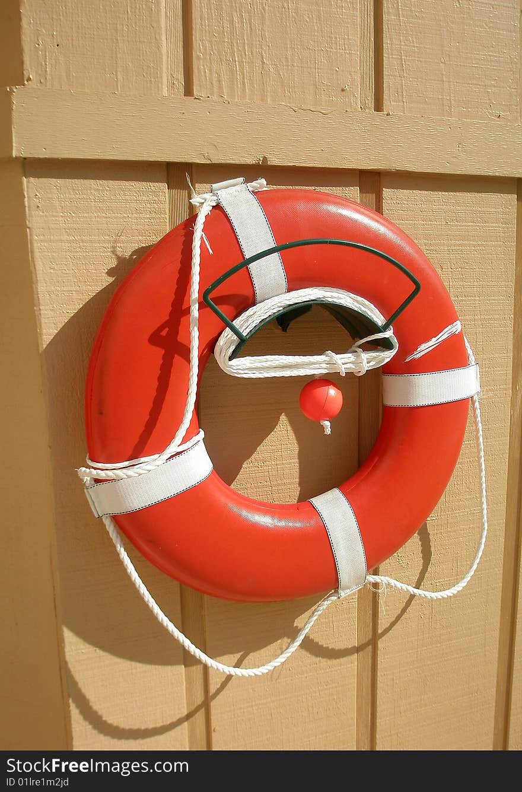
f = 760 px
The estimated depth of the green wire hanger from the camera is one hundred sixteen centimetres.
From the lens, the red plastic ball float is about one hundred thirteen centimetres away.
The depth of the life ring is one hundred eight centimetres.
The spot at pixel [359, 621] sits one hundred thirty-five centimetres from the camera.
